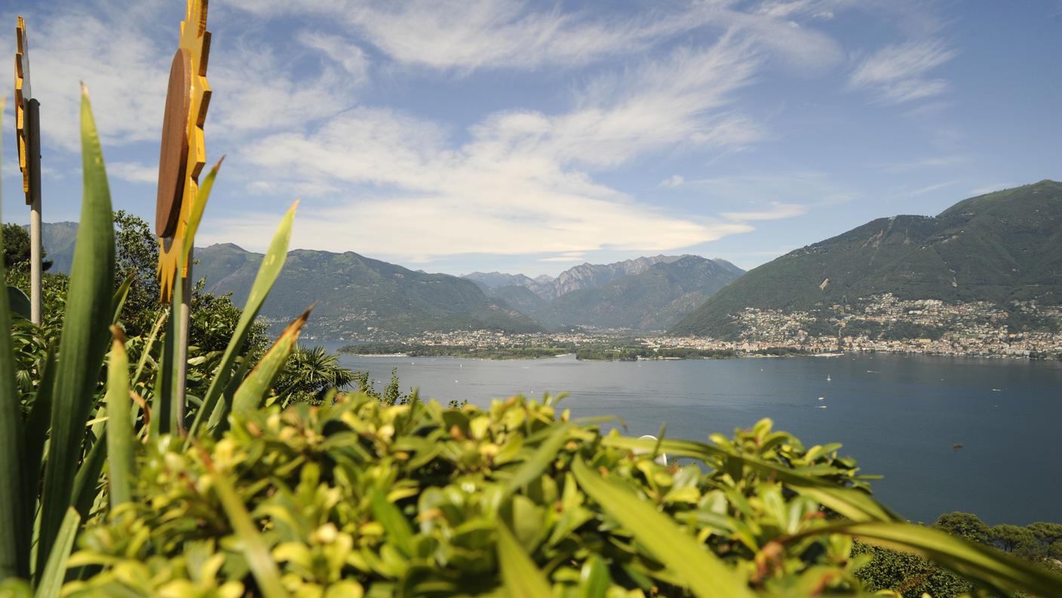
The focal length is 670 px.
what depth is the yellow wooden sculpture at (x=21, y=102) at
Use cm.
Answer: 154.1 cm.
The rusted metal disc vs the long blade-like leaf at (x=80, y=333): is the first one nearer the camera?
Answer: No.
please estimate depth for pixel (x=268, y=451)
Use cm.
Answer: 56.3 cm.
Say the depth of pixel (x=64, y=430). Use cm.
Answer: 70.1 cm.
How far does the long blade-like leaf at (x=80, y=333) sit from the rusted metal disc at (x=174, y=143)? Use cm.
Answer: 41.0 cm.
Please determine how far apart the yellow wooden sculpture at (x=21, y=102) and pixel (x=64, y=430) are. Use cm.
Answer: 123.5 cm.
